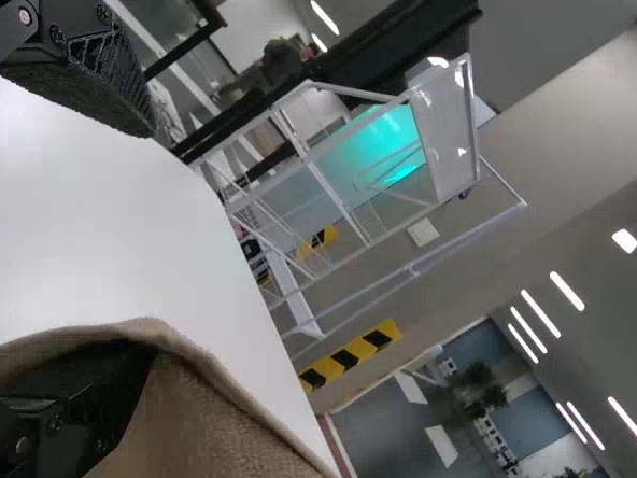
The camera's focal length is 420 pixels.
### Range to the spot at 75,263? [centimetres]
27.5 cm

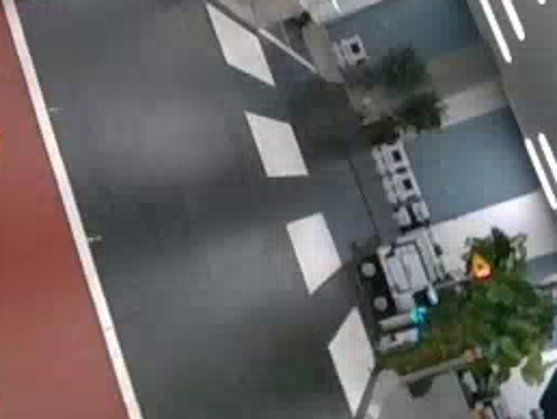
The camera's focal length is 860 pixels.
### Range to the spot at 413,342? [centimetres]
883.5 cm

